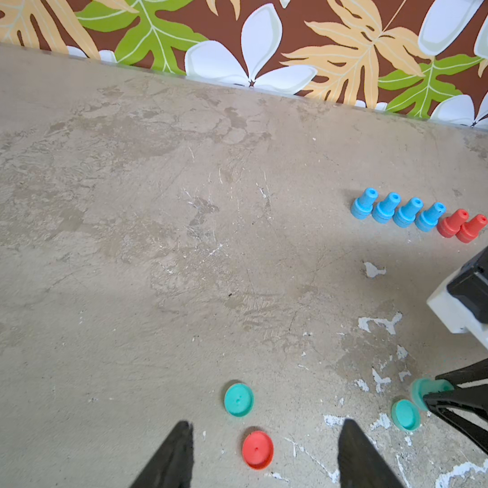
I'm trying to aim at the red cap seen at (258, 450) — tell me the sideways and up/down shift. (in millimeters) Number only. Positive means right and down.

[-9, +157]

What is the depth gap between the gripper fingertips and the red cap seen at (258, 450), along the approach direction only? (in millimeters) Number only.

100

